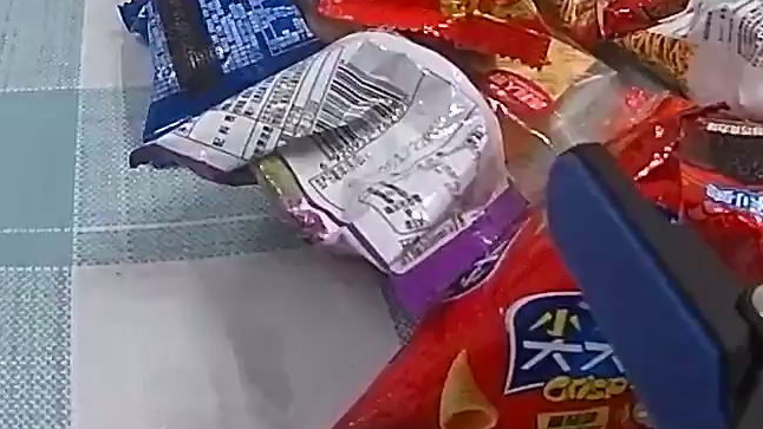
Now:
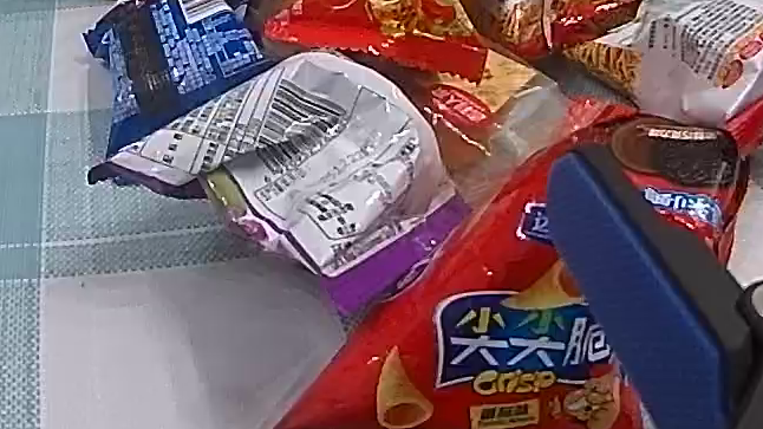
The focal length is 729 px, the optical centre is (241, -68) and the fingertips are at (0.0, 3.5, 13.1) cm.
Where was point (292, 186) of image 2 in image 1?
[349, 174]
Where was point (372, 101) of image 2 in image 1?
[436, 85]
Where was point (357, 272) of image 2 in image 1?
[422, 268]
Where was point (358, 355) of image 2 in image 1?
[421, 357]
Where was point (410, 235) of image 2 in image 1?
[471, 229]
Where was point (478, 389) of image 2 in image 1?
[548, 395]
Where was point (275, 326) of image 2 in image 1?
[324, 323]
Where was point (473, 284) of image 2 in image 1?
[549, 284]
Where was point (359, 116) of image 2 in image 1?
[421, 101]
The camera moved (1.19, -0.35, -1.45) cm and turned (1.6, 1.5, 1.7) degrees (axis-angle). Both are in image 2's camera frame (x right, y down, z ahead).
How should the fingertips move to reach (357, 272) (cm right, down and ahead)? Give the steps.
Same point in image 1: (422, 268)
Lens distortion: too large to triangulate
Depth ≈ 17.1 cm
Right of the camera ≈ 3.0 cm
Down from the camera ≈ 8.7 cm
Offset = (right, down, depth) − fingertips = (3.0, 8.7, 17.1) − (0.0, 3.5, 13.1) = (3.0, 5.2, 4.0) cm
Between the fingers? no
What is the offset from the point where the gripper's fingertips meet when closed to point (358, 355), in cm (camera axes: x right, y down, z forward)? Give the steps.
Same point in image 1: (421, 357)
Lens distortion: too large to triangulate
Depth ≈ 15.8 cm
Right of the camera ≈ 2.9 cm
Down from the camera ≈ 10.5 cm
Offset = (right, down, depth) − fingertips = (2.9, 10.5, 15.8) − (0.0, 3.5, 13.1) = (2.9, 7.0, 2.7) cm
Between the fingers? no
